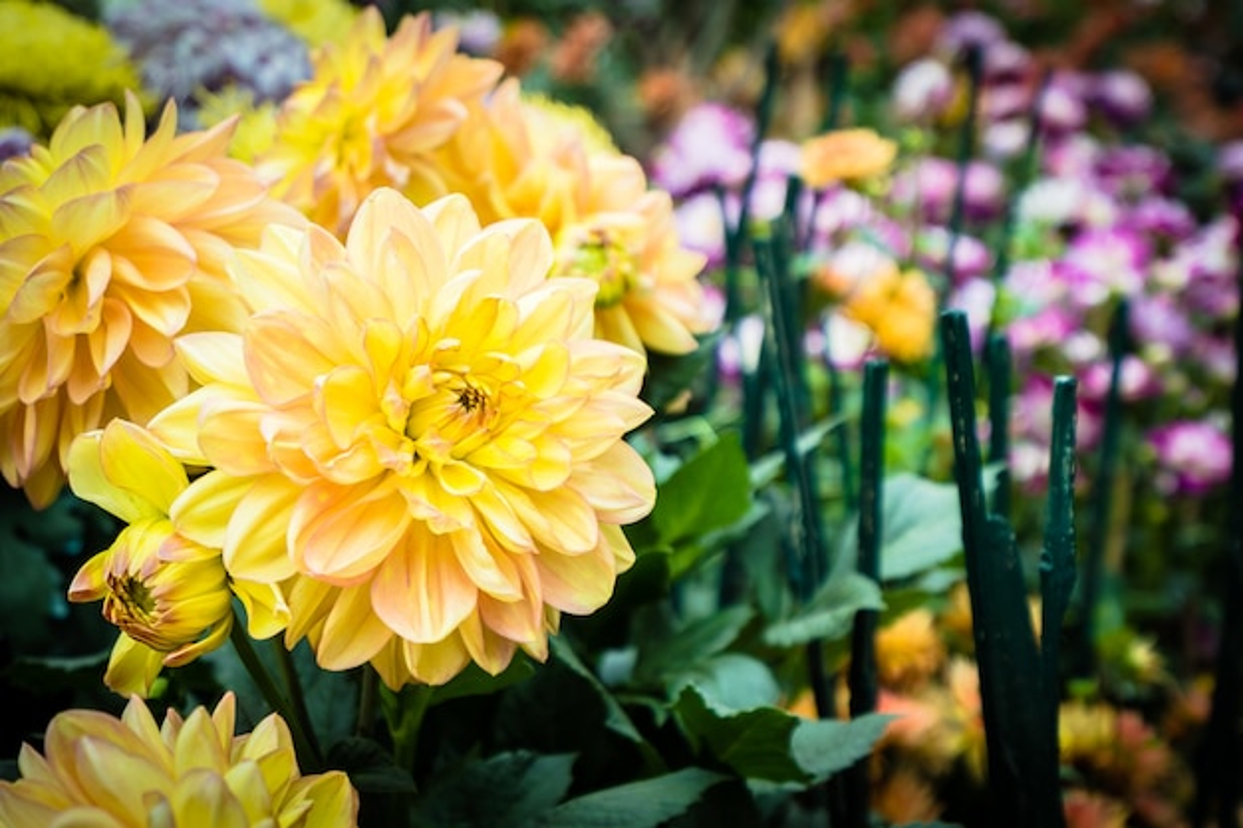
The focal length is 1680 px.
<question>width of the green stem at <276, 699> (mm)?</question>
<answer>5mm.</answer>
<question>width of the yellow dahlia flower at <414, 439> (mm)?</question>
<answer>131mm.</answer>
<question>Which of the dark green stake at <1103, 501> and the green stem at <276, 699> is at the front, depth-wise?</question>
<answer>The green stem.</answer>
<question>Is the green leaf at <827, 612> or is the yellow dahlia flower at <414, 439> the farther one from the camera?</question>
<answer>The green leaf.</answer>
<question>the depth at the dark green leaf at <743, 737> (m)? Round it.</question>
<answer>0.51m.</answer>
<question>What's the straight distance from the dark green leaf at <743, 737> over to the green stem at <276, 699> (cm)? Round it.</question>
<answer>14cm.</answer>
